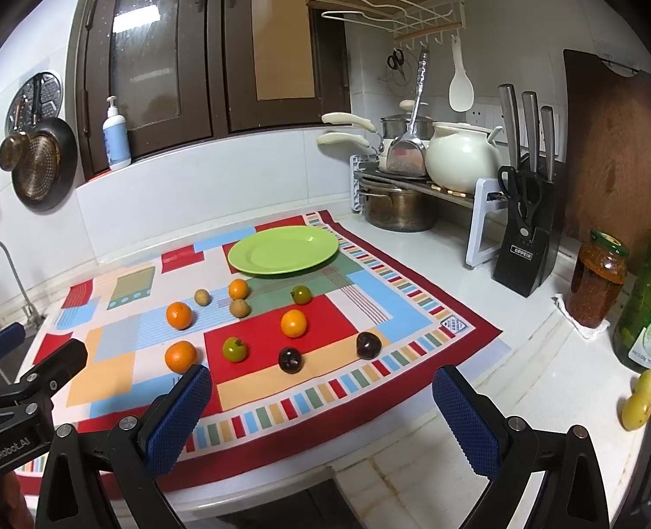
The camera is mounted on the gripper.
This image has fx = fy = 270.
In the real scene, the spot at (476, 344) and the spot at (264, 415) are separated by two hundred sixty-two millimetres, point to point.
The 3D distance between the spot at (243, 121) and the spot at (409, 334) comes to six hundred twenty-seven millimetres.
Of the two, the spot at (476, 344) and the spot at (445, 136), the one nearest the camera is the spot at (476, 344).
